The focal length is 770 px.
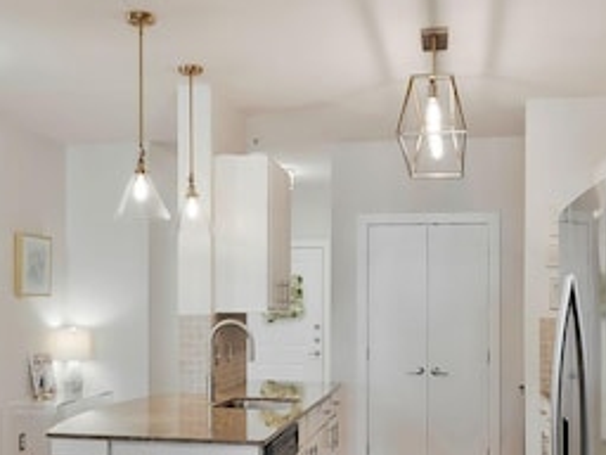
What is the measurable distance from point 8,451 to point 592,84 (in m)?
4.29

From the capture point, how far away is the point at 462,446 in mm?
5637

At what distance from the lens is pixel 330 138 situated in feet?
18.9

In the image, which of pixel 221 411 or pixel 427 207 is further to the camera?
pixel 427 207

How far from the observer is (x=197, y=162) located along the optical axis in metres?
4.27

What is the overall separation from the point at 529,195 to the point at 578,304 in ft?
9.49

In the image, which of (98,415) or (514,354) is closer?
(98,415)

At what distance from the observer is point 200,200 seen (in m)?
4.14

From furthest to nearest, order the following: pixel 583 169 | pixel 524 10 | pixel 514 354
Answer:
pixel 514 354, pixel 583 169, pixel 524 10

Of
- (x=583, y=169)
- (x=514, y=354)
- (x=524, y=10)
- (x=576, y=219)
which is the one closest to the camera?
(x=576, y=219)

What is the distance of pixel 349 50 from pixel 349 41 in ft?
0.42

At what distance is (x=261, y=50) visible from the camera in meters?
3.81

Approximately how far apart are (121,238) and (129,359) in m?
0.91

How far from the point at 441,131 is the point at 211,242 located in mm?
1520

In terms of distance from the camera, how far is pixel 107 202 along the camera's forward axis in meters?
5.99

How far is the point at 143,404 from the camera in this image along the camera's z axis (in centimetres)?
390

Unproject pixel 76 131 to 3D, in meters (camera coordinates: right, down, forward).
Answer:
(-1.62, -0.67, 5.60)

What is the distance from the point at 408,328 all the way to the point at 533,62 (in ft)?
7.74

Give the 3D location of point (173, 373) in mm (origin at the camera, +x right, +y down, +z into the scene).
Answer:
(-1017, 1154, 5980)

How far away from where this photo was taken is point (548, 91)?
15.1ft

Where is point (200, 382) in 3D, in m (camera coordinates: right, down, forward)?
(-0.61, 0.92, 4.49)

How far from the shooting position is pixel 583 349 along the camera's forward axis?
1897 mm
